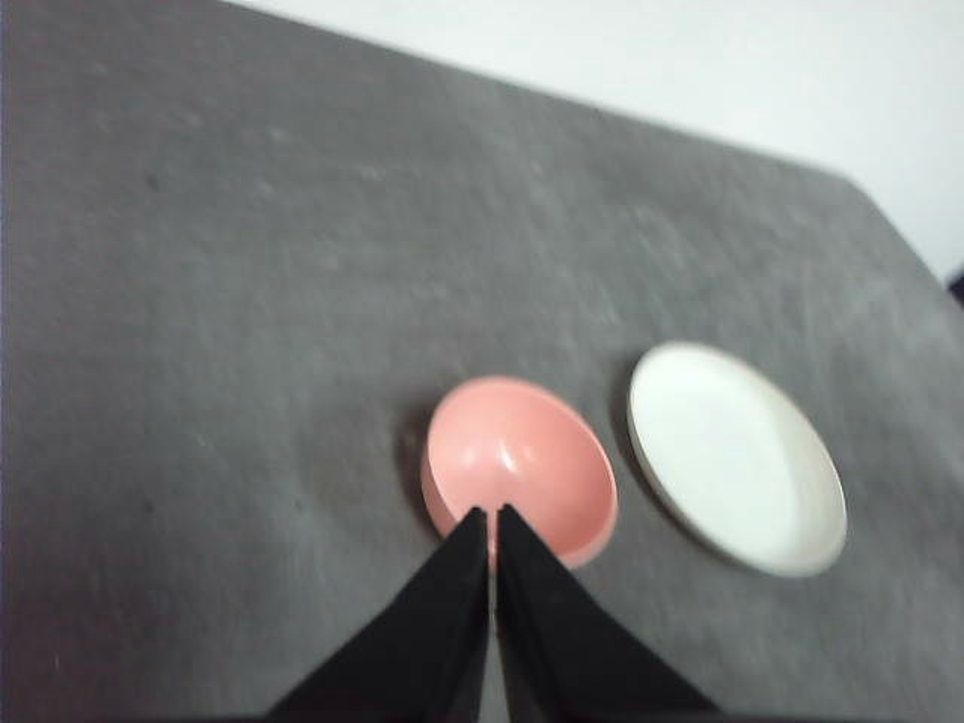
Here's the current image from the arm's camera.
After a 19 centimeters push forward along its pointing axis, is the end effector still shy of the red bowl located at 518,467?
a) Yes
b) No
a
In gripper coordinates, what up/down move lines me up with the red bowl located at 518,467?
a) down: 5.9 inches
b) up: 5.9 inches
a
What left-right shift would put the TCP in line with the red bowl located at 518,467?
Right: 0.6 inches
